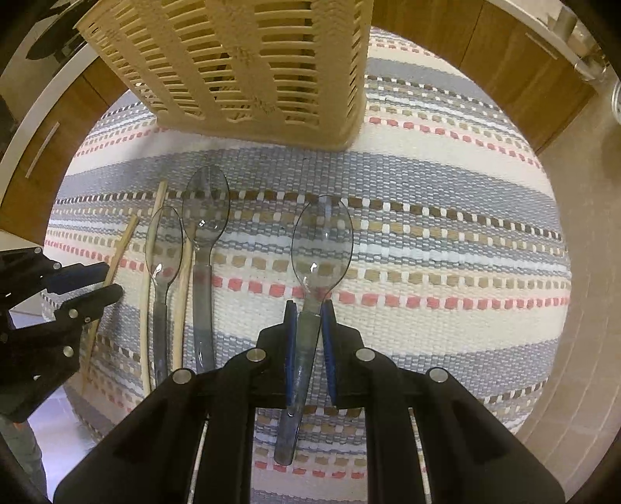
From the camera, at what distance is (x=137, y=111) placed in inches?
7.32

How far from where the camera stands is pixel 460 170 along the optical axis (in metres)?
0.143

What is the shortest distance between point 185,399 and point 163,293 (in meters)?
0.103

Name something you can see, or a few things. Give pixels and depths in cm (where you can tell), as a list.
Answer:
- beige slotted utensil basket (256, 69): 9.1 cm
- round table (446, 217): 13.7 cm
- tiled floor (574, 271)

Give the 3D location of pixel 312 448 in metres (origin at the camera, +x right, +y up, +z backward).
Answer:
(0.001, -0.122, -0.111)

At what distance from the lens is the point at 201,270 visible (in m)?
0.138

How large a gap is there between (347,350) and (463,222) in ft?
0.381

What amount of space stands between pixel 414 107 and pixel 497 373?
21.1 cm

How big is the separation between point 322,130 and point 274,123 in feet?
0.102

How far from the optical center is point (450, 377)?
0.207ft

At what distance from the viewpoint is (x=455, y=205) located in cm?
13.8

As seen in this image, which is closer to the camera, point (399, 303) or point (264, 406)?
point (264, 406)

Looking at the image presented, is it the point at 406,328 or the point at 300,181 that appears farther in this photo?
the point at 300,181

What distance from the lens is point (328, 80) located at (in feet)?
0.304

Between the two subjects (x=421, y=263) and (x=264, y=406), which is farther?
(x=421, y=263)

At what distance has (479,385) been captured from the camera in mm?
110

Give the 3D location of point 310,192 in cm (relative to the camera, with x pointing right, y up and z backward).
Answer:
(0.0, 3.8, -14.6)

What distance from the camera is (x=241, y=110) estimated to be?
5.04 inches
